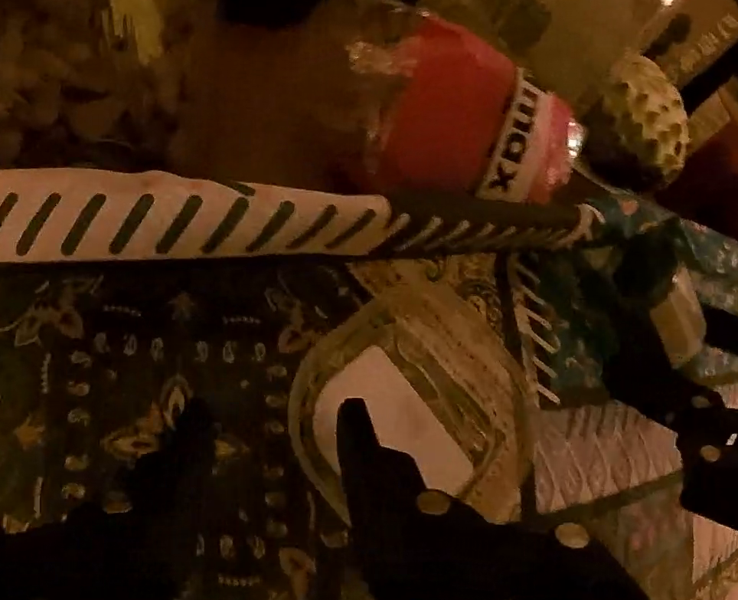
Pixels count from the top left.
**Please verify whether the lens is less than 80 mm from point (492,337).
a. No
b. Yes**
a

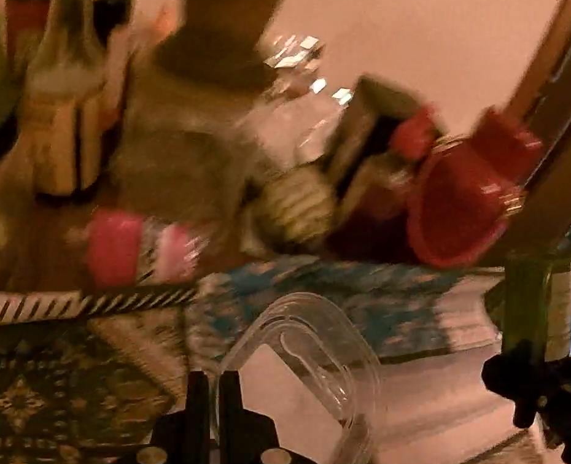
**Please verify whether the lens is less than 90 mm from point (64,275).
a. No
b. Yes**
a

